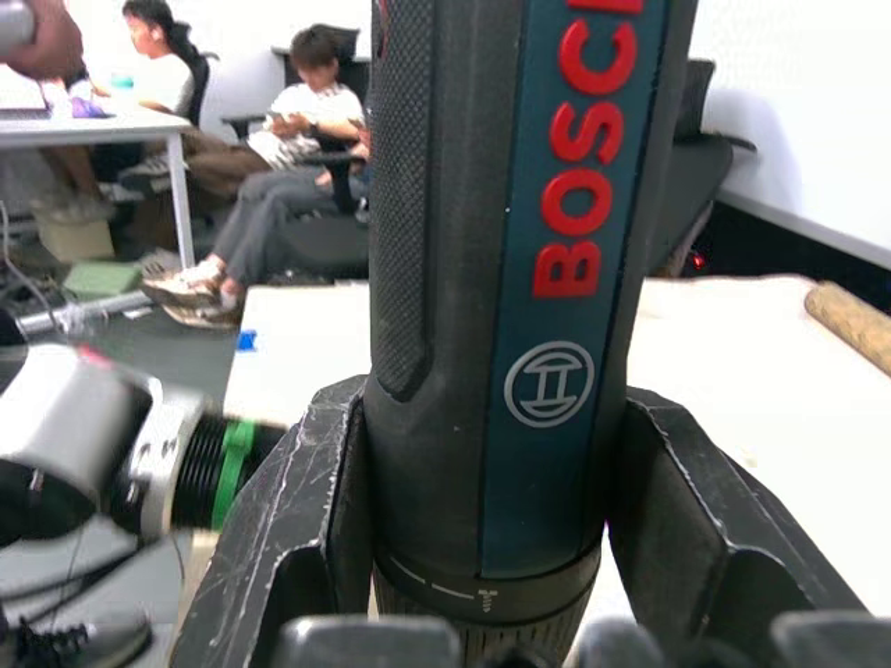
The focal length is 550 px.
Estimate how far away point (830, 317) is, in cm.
66.3
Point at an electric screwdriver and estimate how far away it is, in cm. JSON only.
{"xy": [524, 118], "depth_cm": 5.5}
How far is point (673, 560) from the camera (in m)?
0.065
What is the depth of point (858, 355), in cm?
62.1
